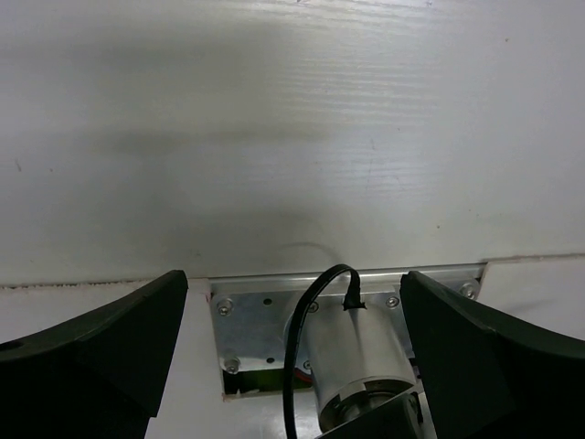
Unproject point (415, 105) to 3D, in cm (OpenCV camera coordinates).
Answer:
(6.8, -6.9, 20.8)

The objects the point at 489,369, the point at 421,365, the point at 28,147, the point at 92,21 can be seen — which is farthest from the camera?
the point at 28,147

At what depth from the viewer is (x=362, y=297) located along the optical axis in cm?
25.2

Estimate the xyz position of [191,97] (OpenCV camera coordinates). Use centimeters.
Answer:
(-5.8, -6.9, 19.4)

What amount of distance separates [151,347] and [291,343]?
139mm

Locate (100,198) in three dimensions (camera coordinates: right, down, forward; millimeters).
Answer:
(-120, -16, 216)

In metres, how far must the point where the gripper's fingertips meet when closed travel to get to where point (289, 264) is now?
0.10

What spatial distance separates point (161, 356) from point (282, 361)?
0.15 metres

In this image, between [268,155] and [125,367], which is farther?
[268,155]

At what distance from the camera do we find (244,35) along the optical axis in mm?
182

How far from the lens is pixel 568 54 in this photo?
0.664 ft

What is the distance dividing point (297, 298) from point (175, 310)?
129 mm

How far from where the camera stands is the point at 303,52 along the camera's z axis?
0.620 ft

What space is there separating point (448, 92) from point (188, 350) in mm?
252

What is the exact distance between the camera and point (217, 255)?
0.24 metres

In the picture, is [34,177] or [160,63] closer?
[160,63]

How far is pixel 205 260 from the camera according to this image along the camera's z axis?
0.24 m

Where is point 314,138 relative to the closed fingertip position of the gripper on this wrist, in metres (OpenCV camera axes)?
(0.012, -0.072, 0.063)

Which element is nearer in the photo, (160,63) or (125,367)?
(125,367)

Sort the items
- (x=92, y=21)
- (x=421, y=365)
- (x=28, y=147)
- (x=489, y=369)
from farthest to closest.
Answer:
(x=28, y=147) > (x=92, y=21) > (x=421, y=365) > (x=489, y=369)

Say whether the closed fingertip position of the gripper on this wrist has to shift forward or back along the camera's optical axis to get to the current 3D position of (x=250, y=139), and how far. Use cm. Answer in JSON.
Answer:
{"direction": "forward", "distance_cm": 5.9}

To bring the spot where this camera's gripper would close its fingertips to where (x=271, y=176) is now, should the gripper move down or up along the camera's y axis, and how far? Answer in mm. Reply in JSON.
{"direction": "up", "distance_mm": 51}

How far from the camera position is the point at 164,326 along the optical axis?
125 mm

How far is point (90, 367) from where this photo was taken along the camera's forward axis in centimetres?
8.1

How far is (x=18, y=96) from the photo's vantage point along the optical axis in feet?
0.61

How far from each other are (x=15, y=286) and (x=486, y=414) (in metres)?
0.28

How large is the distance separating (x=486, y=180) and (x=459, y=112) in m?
0.05
